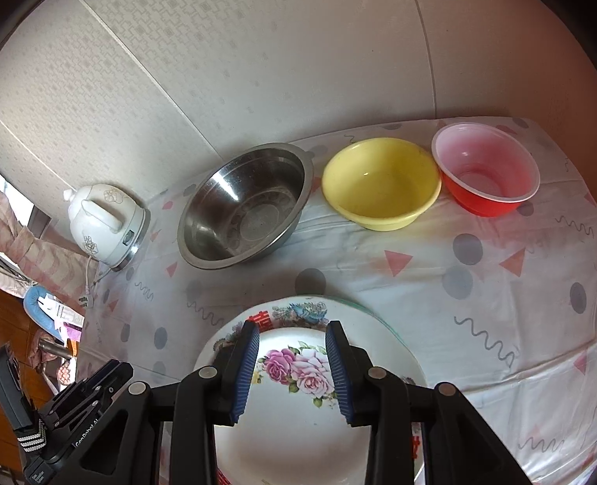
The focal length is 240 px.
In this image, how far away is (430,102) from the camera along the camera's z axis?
30.5cm

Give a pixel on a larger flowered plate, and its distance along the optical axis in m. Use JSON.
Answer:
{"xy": [297, 313], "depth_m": 0.180}

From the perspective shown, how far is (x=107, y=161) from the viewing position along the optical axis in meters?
0.368

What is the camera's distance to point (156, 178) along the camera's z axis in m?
0.433

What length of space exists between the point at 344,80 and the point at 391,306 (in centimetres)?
31.2

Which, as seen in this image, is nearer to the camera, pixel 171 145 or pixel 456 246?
pixel 456 246

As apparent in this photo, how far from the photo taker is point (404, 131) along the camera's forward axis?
288 mm

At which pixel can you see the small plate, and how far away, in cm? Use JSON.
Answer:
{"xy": [297, 428], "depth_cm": 14.7}

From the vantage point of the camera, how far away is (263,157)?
0.292 meters

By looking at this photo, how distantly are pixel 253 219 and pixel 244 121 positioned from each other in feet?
0.586

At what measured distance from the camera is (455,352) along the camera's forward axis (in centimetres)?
14.4

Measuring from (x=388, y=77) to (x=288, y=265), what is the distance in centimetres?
31.3

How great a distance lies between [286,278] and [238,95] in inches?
11.18

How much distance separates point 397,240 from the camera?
0.702 feet

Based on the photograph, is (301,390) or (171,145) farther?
(171,145)

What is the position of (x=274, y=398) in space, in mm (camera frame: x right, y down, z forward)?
(-19, 127, 166)

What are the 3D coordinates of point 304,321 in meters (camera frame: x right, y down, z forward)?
(0.005, 0.060, 0.176)

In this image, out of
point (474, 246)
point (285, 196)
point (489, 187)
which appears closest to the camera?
point (474, 246)

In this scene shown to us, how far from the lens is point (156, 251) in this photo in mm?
361
